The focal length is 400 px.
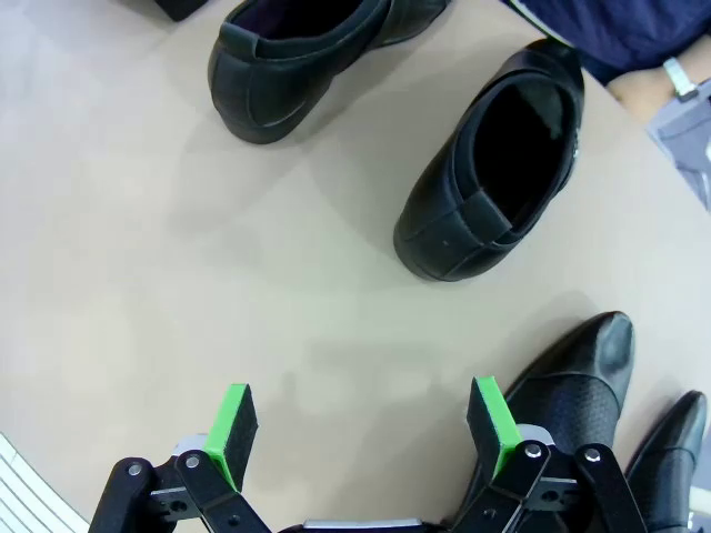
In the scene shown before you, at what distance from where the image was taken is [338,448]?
0.25 m

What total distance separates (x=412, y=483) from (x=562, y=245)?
0.21 meters

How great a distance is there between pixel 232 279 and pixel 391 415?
0.451 ft

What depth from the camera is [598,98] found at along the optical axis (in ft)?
1.08

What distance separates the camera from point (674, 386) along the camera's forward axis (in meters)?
0.30

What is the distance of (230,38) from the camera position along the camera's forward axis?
0.18 metres

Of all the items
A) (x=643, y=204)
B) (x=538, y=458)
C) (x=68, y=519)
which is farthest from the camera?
(x=643, y=204)

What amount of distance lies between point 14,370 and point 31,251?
0.298ft

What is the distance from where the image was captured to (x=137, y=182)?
253 mm

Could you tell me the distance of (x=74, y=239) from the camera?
9.45 inches

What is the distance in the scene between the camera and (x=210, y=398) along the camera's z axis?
241mm

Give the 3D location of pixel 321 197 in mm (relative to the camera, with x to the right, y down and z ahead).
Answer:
(-23, -52, 271)

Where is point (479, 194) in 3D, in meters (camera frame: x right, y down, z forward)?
(0.058, -0.037, 0.183)

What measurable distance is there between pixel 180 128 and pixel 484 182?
21.3 cm

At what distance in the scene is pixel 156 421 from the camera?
0.762 ft

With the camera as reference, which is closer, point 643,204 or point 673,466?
point 673,466

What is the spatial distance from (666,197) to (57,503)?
0.61m

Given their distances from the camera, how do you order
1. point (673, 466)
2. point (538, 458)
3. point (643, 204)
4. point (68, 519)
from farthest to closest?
point (643, 204) > point (673, 466) > point (68, 519) > point (538, 458)

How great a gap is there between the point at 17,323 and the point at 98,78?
20.6cm

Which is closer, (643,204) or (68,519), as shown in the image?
(68,519)

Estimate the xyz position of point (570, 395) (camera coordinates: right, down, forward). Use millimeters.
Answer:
(144, 82, 236)

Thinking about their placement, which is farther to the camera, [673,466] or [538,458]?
[673,466]

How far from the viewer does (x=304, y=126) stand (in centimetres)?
27.7
